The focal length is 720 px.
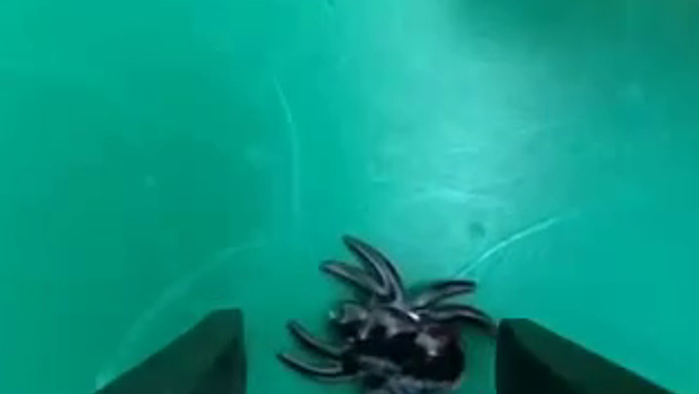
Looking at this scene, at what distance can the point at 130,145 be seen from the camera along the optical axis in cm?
10.4

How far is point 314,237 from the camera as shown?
108 millimetres

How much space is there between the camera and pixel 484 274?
0.364 feet

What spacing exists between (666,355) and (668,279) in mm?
12

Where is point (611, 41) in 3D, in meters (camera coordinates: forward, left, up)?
(0.115, -0.040, 0.024)

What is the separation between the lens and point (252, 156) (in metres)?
0.11

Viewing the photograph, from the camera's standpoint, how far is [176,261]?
0.10 metres

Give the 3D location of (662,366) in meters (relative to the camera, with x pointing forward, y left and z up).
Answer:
(0.115, -0.049, -0.027)

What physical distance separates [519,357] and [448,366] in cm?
1.8

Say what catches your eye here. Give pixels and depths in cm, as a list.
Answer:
- black spider [384, 348]: 10.8 cm

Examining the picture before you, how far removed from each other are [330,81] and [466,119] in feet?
0.07

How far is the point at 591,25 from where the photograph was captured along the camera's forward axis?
11.5 centimetres

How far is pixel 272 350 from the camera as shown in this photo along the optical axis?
0.349ft

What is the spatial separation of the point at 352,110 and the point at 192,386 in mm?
49

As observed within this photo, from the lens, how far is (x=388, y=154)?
10.9 cm
